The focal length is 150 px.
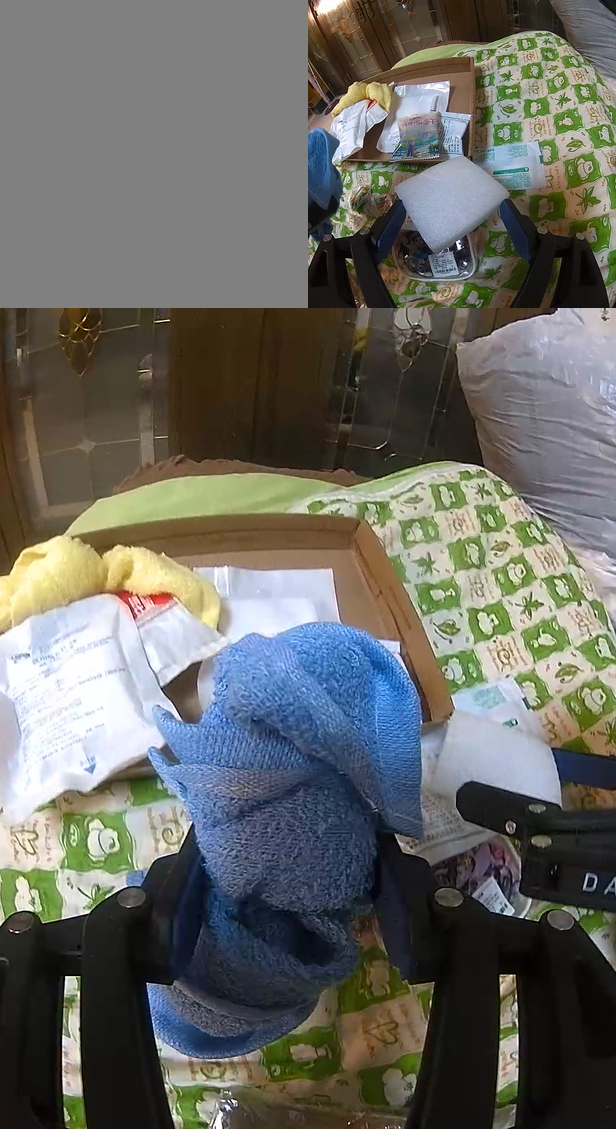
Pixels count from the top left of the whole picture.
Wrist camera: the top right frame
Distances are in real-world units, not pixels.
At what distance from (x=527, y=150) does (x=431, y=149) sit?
0.129 metres

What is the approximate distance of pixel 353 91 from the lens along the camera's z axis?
0.228 metres

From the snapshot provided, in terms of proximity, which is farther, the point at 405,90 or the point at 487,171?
the point at 405,90

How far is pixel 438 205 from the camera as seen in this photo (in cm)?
10.8

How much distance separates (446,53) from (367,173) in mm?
351

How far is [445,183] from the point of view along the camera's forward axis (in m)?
0.123

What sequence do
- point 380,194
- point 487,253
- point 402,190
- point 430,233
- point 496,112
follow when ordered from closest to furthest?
point 430,233, point 402,190, point 487,253, point 380,194, point 496,112

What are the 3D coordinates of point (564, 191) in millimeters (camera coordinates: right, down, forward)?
(113, 39, 130)

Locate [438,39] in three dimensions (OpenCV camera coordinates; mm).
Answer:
(-163, -882, 865)

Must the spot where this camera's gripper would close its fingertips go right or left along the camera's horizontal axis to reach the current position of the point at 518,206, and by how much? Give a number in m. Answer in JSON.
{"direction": "right", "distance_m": 0.074}

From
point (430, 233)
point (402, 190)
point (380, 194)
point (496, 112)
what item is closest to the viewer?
point (430, 233)

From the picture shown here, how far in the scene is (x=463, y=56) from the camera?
0.270 meters

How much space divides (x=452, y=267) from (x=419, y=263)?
0.127ft

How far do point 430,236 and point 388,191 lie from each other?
136 millimetres

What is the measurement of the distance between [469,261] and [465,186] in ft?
0.298

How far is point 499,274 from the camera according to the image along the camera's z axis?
4.28 inches

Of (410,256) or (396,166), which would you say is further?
(396,166)

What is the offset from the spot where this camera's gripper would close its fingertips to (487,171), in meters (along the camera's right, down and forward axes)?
(0.041, -0.021, 0.070)

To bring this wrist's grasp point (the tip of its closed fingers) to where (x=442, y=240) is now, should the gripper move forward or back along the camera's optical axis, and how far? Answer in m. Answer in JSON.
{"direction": "back", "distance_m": 0.035}

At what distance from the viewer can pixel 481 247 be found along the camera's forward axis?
0.150m

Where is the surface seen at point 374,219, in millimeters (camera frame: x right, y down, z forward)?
(-134, 100, 181)

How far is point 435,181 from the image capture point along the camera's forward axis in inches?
4.91

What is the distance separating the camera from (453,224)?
0.099 metres

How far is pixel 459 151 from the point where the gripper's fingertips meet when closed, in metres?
0.085

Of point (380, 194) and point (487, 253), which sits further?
point (380, 194)

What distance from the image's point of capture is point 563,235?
10.0 centimetres

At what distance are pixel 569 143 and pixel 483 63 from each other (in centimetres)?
22.1
